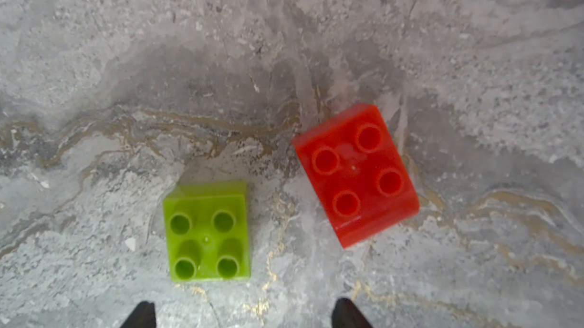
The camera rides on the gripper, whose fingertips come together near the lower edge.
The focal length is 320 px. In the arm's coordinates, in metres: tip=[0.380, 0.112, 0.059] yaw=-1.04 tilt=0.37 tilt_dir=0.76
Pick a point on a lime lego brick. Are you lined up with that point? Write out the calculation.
Lime lego brick: at (203, 209)
Where the gripper would land: (259, 246)
Gap right in the image ~ -0.020 m
Gap up in the image ~ 0.022 m
Image right, in the arm's axes = (cos(yaw), sin(yaw)) = (cos(-1.04), sin(-1.04)) = (0.506, -0.862)
Image up, in the arm's axes = (-sin(yaw), cos(yaw)) = (0.862, 0.506)
Move = gap right * image right + gap up * image up = -0.020 * (0.506, -0.862) + 0.022 * (0.862, 0.506) = (0.009, 0.028) m
Goal = tip + move = (0.380, 0.112) + (0.009, 0.028) = (0.389, 0.140) m
Length of the move = sqrt(0.009**2 + 0.028**2) = 0.029 m
Lined up (within 0.02 m)? 0.029 >= 0.02, so no
